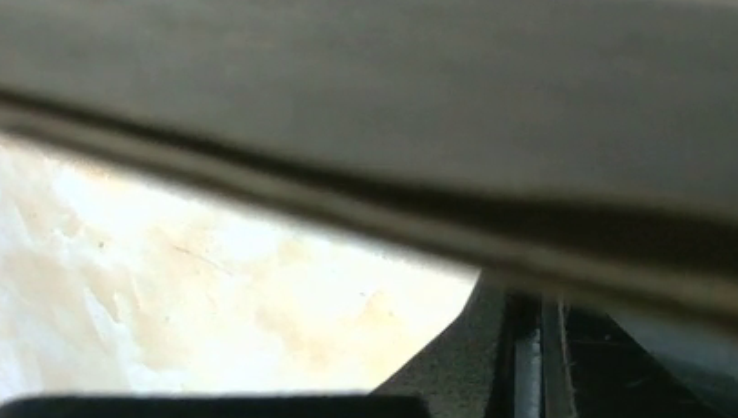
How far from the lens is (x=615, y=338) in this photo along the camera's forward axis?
9.8cm

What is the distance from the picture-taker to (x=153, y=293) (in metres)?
0.251

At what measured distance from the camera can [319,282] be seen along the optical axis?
21.4 centimetres

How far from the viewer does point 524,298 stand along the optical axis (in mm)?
117

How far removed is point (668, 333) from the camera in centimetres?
15.7

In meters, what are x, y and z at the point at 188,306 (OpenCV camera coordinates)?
(-0.051, 0.028, 0.246)

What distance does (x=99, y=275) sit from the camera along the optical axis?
10.26 inches

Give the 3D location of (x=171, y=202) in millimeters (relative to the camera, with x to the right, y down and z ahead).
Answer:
(-52, -2, 229)

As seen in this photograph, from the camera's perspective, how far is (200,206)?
223mm

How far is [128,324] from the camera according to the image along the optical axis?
265 mm

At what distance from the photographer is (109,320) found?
0.269m

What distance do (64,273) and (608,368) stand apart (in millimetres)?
216

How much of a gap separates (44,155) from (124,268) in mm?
39

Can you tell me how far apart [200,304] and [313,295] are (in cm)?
4.2

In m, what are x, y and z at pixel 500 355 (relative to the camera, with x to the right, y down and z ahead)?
(0.016, 0.018, 0.094)
